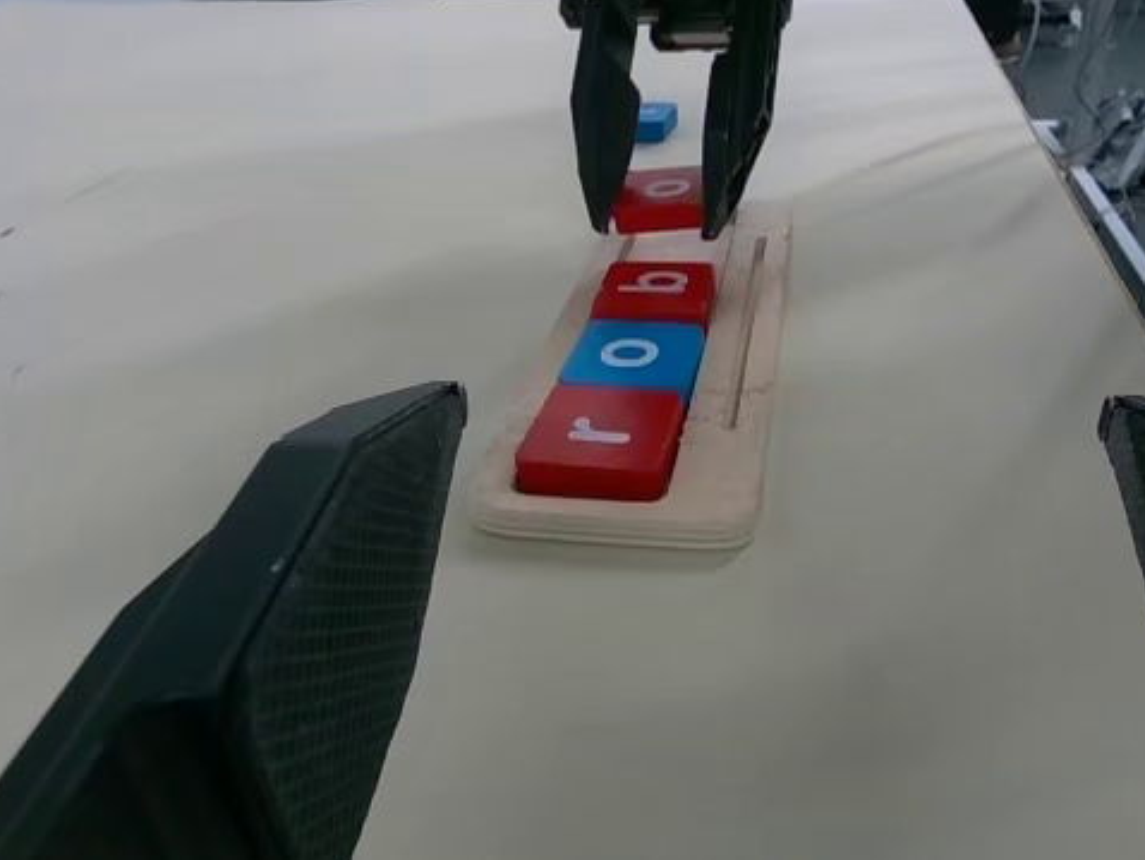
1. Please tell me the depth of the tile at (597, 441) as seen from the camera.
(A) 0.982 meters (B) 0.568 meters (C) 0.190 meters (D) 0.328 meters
C
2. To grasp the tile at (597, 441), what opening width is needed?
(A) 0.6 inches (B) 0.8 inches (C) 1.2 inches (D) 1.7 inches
C
